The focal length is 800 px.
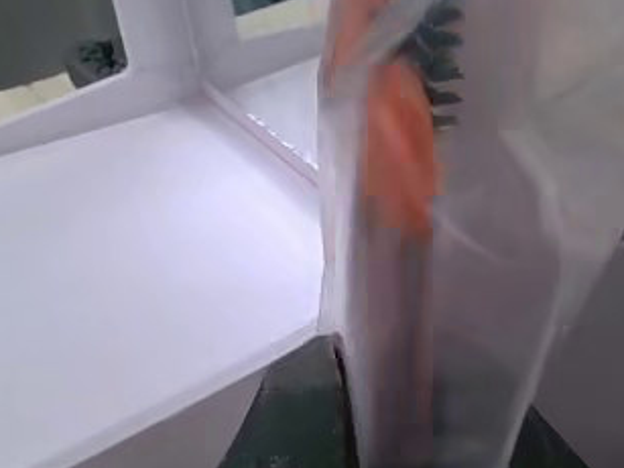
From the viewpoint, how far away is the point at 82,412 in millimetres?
142

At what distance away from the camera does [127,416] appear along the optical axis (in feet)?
0.456

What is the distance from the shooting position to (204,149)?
0.236 m

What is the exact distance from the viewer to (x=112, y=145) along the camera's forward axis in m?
0.248

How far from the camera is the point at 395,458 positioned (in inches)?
2.60

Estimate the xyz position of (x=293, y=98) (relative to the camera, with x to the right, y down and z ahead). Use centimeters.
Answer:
(-0.6, -4.2, 25.3)

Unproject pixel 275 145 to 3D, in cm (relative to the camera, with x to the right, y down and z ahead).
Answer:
(-1.0, -2.4, 22.3)

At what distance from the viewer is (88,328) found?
166mm

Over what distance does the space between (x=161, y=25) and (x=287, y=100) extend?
0.049 metres

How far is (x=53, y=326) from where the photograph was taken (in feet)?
0.552

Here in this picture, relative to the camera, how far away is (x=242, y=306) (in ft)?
0.537

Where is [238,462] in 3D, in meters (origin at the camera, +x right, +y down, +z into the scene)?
(-0.006, 0.019, 0.066)

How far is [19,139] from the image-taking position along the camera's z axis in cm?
25.5

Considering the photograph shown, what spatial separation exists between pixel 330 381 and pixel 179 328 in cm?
9.0
